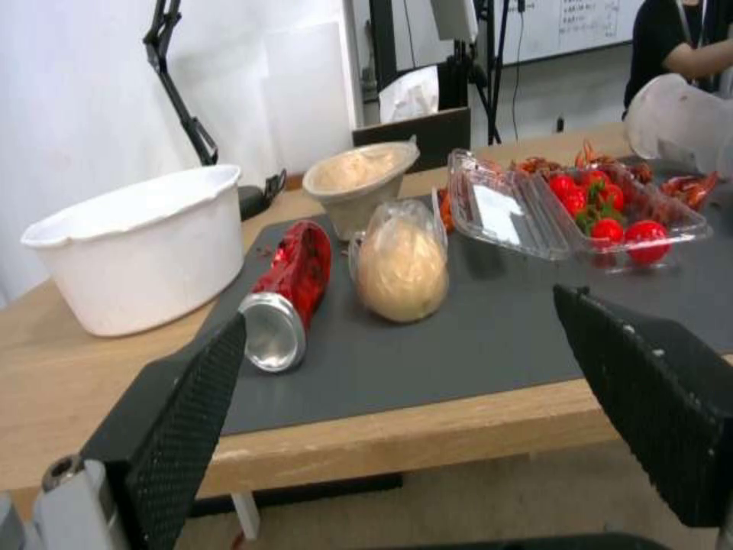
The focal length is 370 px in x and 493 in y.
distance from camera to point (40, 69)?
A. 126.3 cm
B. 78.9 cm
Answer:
B. 78.9 cm
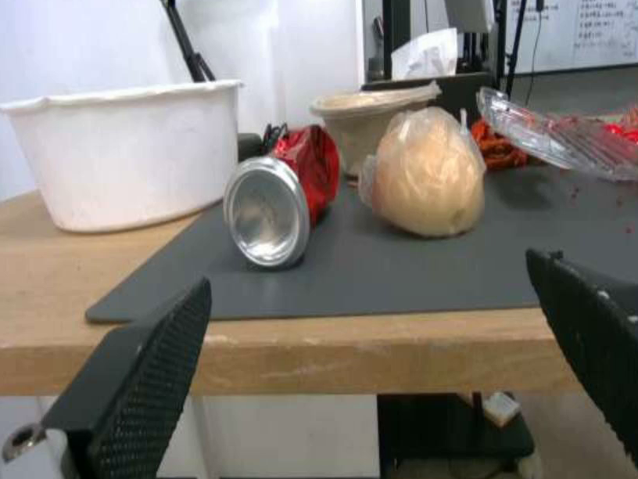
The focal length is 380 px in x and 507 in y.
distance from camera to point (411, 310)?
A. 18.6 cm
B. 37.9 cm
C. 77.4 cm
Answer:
A. 18.6 cm
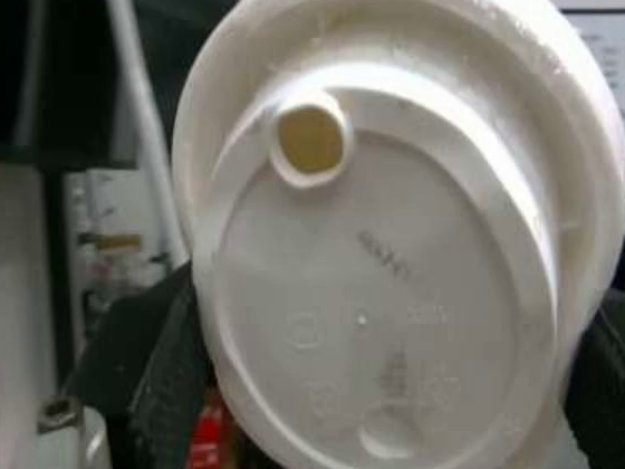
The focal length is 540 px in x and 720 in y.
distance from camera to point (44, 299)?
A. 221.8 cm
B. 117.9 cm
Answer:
B. 117.9 cm
